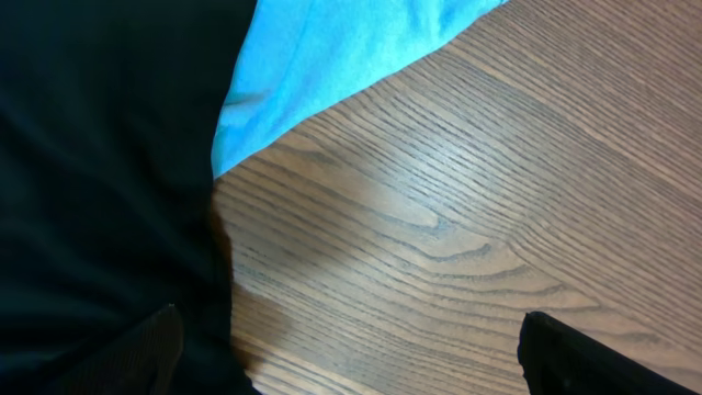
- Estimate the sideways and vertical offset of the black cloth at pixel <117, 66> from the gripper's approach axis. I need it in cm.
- Left: 11.7 cm, up: 5.4 cm.
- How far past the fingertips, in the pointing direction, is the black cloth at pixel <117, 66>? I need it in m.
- 0.118 m.
